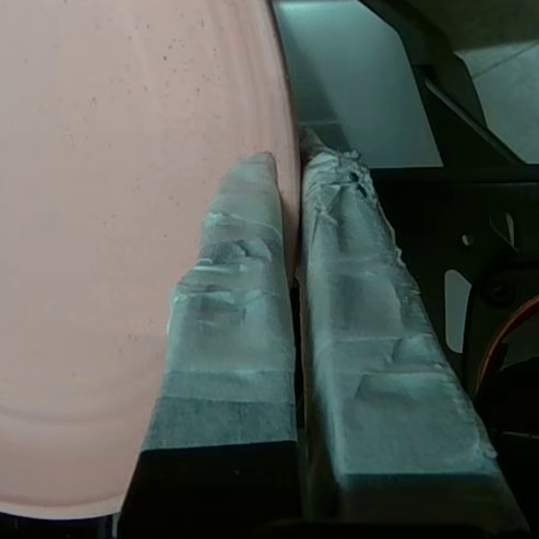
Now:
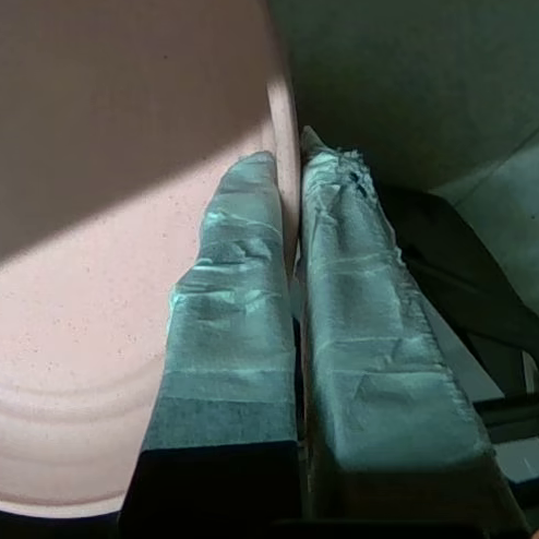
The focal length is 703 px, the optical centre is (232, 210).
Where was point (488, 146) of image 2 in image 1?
[527, 23]
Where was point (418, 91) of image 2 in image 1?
out of view
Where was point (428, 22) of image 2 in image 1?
out of view
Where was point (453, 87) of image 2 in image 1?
out of view
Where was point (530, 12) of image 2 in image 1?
out of view
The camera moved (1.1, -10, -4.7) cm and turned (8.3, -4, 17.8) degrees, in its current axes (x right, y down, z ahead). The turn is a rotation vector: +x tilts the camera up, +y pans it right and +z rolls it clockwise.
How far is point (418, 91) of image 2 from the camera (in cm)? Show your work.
In image 1: out of view, so can't triangulate
Estimated depth: about 69.7 cm
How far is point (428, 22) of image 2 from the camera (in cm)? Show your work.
In image 1: out of view, so can't triangulate
Estimated depth: about 66.5 cm
